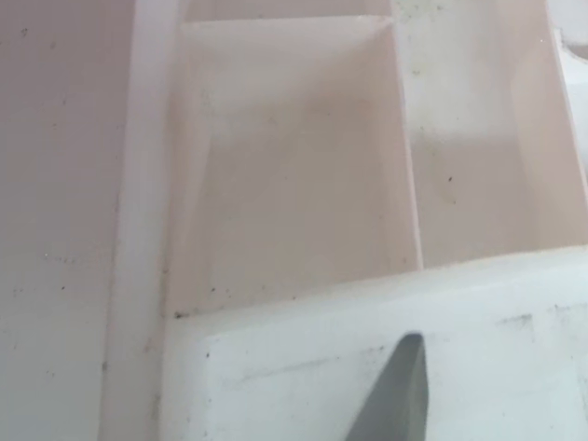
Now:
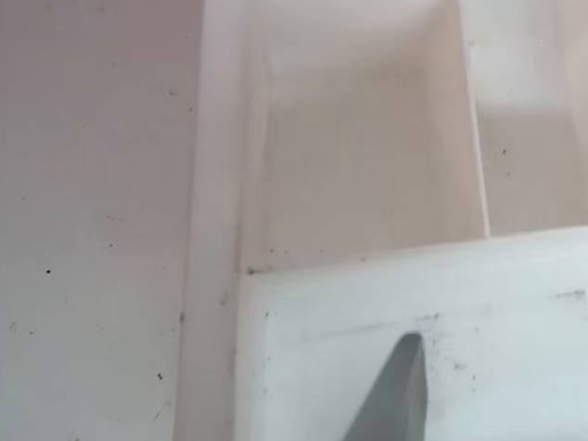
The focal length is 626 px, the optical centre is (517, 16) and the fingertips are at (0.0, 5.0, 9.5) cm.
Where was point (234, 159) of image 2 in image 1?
[159, 204]
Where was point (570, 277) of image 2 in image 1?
[516, 302]
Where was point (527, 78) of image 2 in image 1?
[473, 105]
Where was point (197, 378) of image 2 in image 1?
[118, 426]
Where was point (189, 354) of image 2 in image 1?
[111, 403]
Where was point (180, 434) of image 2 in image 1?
out of view
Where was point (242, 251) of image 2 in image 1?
[169, 294]
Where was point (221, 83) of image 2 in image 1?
[149, 126]
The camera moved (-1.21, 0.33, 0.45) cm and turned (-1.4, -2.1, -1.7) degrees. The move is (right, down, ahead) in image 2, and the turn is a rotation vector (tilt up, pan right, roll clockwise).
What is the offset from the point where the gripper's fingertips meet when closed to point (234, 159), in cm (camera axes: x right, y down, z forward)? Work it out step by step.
In image 1: (159, 204)
Lens distortion: small
Without the rotation = (159, 204) rotated by (1.4, 2.1, 1.7) degrees = (186, 174)
Shift in x = 186 - 234 = -48 px
Pixels from centre = 186 - 517 = -331 px
Depth = (focal length · move right - pixels from centre · move ahead) / shift = (626 · (-1.21) - (-331) · 0.45) / (-48) = (-757.46 - (-148.95)) / (-48) = -608.51 / (-48) = 12.7 cm
Right of the camera ≈ -5.7 cm
Down from the camera ≈ 2.7 cm
From the fingertips = (right, down, depth) - fingertips = (-5.7, 2.7, 12.7) - (0.0, 5.0, 9.5) = (-5.7, -2.3, 3.2) cm
Between the fingers? no
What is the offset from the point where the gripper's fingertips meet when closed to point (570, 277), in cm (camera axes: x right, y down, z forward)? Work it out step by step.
In image 1: (516, 302)
Lens distortion: small
Without the rotation = (516, 302) rotated by (1.4, 2.1, 1.7) degrees = (531, 284)
Shift in x = 531 - 570 = -39 px
Pixels from centre = 531 - 517 = 14 px
Depth = (focal length · move right - pixels from centre · move ahead) / shift = (626 · (-1.21) - 14 · 0.45) / (-39) = (-757.46 - 6.3) / (-39) = -763.76 / (-39) = 19.6 cm
Right of the camera ≈ 1.7 cm
Down from the camera ≈ 7.7 cm
From the fingertips = (right, down, depth) - fingertips = (1.7, 7.7, 19.6) - (0.0, 5.0, 9.5) = (1.7, 2.7, 10.1) cm
Between the fingers? no
